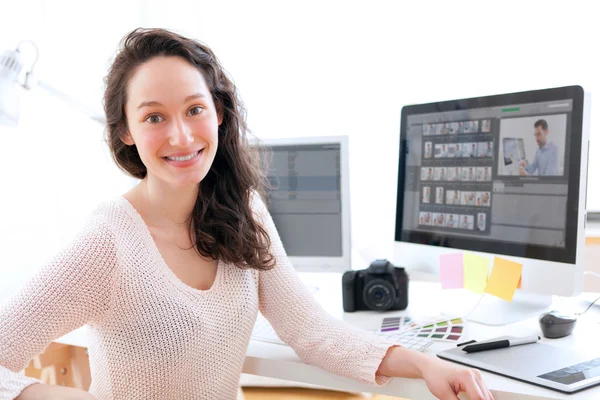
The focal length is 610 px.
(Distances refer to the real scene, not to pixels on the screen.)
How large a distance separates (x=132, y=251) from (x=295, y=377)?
15.2 inches

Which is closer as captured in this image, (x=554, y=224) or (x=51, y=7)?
(x=554, y=224)

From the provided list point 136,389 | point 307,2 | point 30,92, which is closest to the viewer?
point 136,389

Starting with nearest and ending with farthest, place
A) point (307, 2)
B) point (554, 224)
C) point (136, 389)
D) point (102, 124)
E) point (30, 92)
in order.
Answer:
point (136, 389), point (554, 224), point (102, 124), point (30, 92), point (307, 2)

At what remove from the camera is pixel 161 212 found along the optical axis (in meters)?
1.17

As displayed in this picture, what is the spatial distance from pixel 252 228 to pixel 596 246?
1.26m

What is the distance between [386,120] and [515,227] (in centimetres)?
110

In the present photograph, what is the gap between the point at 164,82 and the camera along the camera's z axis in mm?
1063

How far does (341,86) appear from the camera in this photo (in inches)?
94.3

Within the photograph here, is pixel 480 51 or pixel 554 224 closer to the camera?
pixel 554 224

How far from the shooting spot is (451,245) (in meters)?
1.44

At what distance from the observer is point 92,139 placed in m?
2.27

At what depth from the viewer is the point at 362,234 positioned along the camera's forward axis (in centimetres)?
235

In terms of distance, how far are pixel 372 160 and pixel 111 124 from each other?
136 cm

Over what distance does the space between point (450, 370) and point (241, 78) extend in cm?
181

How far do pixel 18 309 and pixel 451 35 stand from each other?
182 cm

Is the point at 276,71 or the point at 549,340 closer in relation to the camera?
the point at 549,340

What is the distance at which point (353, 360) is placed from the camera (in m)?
1.09

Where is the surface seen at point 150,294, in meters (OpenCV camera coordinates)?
(-0.25, 0.16, 1.04)

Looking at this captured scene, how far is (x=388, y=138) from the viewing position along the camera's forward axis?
233cm

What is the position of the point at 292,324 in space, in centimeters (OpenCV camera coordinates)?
(-1, 24, 119)

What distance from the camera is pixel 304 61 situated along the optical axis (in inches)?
96.3

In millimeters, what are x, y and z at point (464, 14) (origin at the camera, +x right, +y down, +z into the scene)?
(600, -676, 2234)
